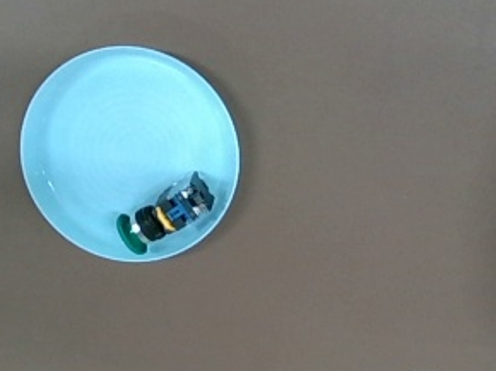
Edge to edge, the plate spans 7.2 inches.
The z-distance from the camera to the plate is 22.0 inches.
